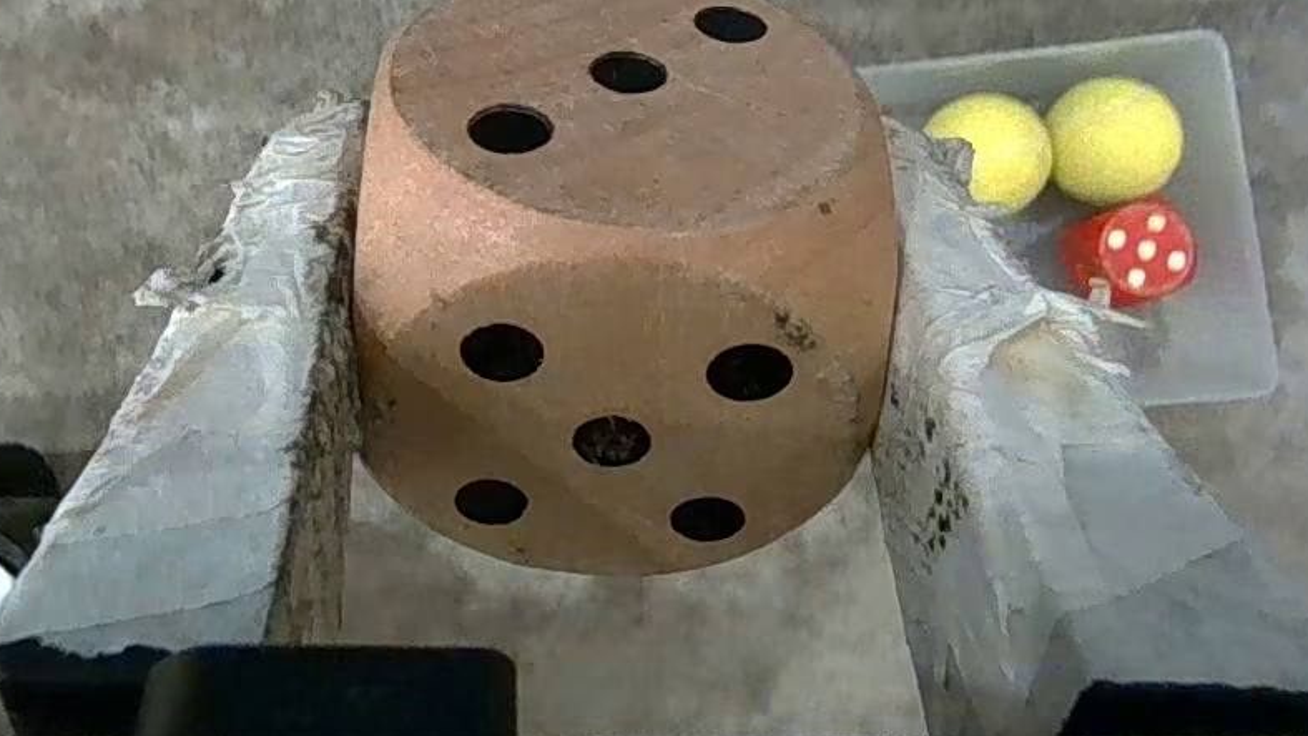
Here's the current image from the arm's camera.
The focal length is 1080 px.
Input: Before I do anything, I need to know how wide the red die is. A rough figure will do.
Output: 0.06 m
Input: How far away does the red die sit from the point where this was shot? A rough figure will do.
Output: 0.53 m
